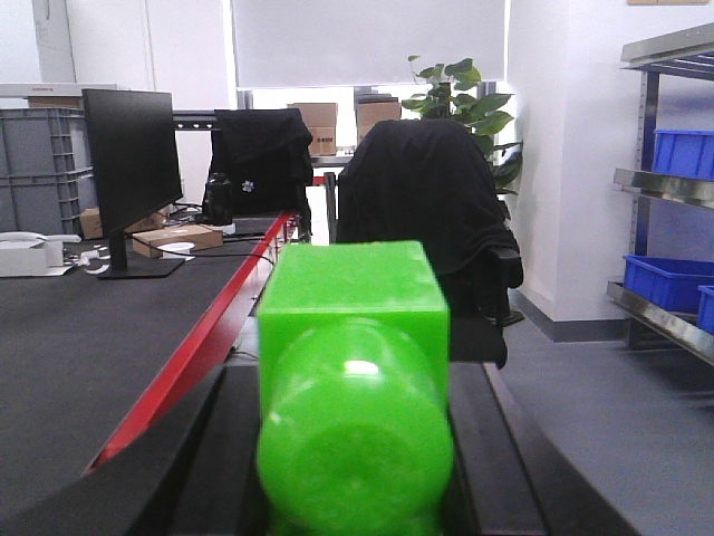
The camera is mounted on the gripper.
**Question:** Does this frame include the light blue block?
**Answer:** Nope.

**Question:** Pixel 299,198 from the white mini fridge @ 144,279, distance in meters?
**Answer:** Not found.

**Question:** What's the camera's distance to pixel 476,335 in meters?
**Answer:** 1.77 meters.

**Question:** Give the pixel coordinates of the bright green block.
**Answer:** 355,357

